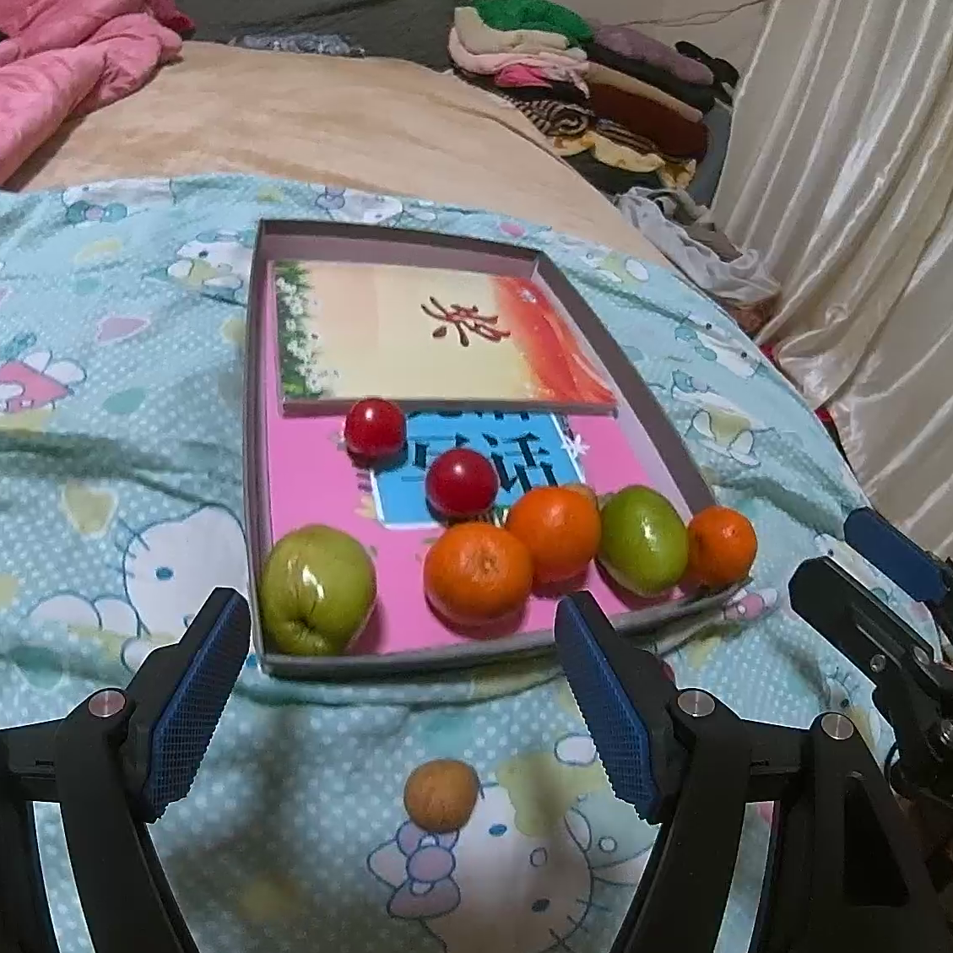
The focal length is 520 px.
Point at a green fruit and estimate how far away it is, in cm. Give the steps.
Position in the image: (317, 600)
Endpoints: (317, 524), (317, 656)
Apparent size = 656 − 524 = 132 px
Actual size ≈ 4.3 cm
Distance = focal length × actual size / apparent size = 520 × 4.3 / 132 = 16.9 cm
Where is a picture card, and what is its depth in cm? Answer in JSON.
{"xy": [442, 332], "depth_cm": 31.2}
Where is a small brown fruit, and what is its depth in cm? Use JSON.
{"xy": [440, 793], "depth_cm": 14.7}
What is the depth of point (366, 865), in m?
0.136
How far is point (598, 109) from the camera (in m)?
1.306
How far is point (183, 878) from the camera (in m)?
0.111
